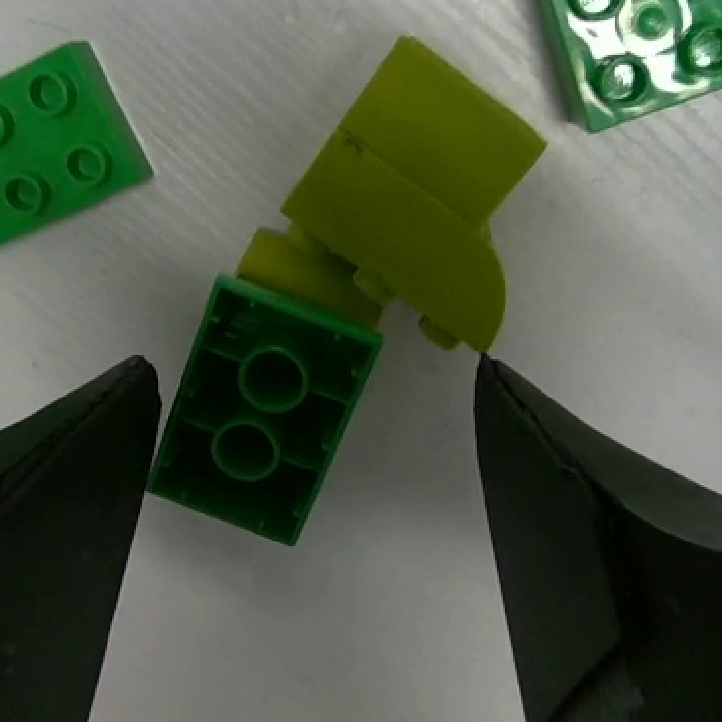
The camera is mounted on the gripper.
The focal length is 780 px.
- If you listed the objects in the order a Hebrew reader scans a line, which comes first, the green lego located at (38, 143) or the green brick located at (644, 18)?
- the green brick
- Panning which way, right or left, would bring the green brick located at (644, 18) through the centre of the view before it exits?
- right
